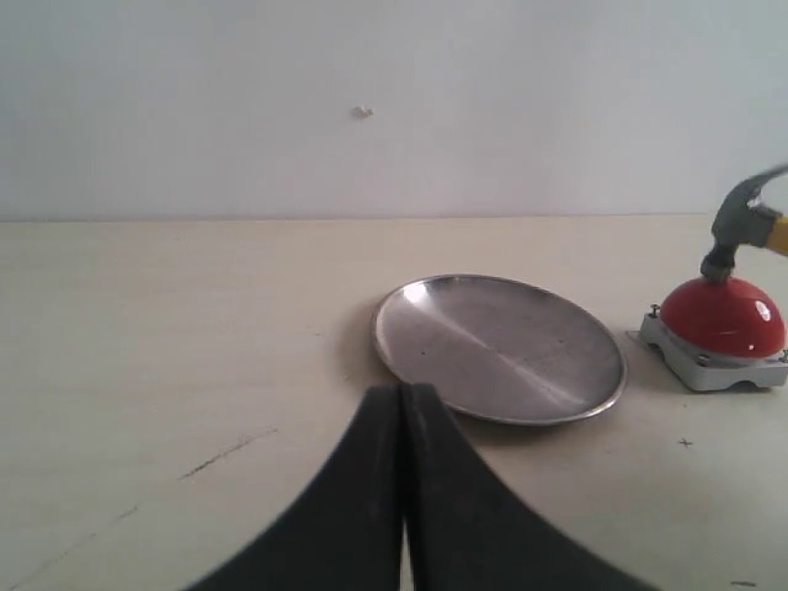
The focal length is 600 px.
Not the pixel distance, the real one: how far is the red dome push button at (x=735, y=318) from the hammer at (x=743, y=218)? 3.2 inches.
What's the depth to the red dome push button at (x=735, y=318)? 18.2 inches.
